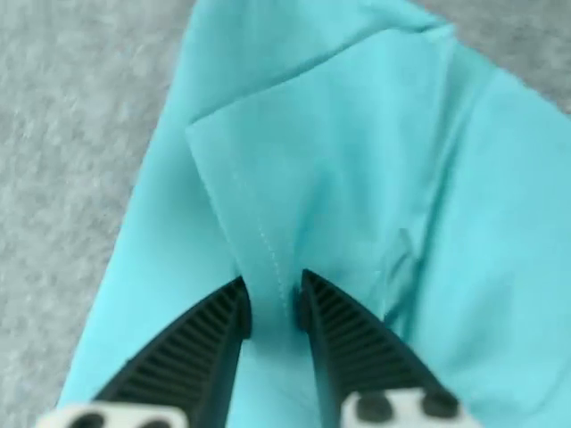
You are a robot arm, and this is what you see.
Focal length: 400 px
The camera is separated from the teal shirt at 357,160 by 15.1 centimetres.
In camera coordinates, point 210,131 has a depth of 16.1 centimetres.
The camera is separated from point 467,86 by 14.5 centimetres.
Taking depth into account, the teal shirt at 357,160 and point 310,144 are 1.9 centimetres apart.
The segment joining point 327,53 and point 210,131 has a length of 5.5 centimetres.
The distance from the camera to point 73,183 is 20.3 centimetres.
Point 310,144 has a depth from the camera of 15.5 centimetres.
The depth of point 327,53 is 15.4 centimetres.
